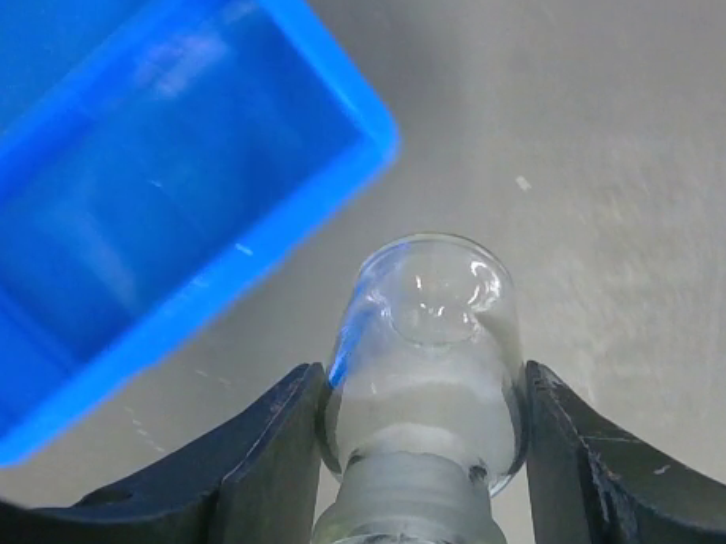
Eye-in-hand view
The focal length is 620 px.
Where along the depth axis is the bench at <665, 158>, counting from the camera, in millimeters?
296 mm.

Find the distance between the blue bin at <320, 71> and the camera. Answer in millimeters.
209 mm.

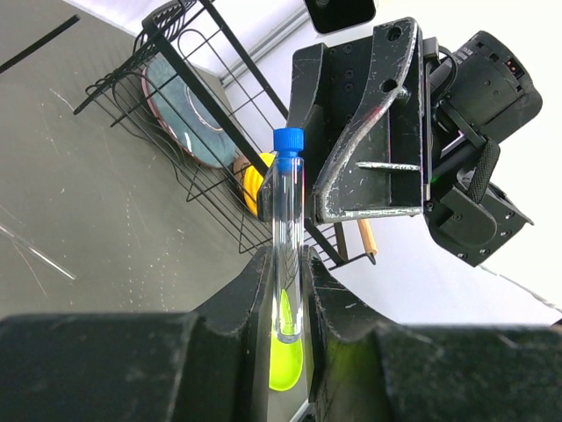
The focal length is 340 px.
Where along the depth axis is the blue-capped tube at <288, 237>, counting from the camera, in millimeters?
137 mm.

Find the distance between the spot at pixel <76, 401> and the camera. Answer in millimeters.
29 mm.

